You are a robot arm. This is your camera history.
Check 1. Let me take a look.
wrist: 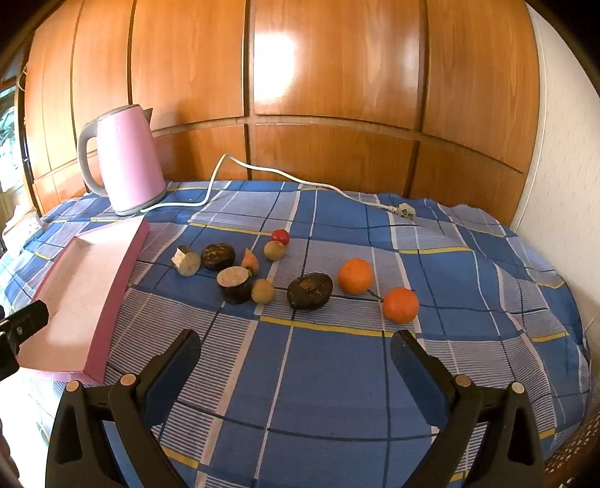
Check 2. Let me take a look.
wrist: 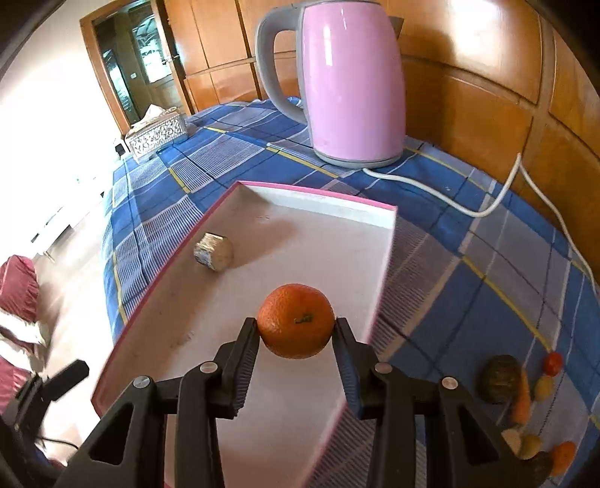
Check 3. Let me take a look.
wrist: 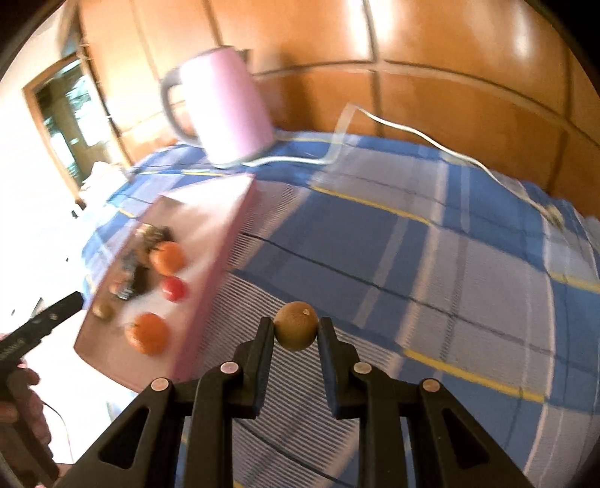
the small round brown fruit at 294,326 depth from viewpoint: 4.4in.
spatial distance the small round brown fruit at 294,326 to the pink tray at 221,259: 5.5in.
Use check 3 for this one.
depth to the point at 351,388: 2.7in.
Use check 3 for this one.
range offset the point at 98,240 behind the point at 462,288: 8.2in.
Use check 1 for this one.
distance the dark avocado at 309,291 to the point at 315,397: 4.0in.
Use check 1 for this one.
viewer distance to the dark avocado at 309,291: 8.8in.
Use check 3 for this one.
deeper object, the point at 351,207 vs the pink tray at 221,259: The point at 351,207.
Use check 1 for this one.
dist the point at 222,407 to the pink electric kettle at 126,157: 18.9in.
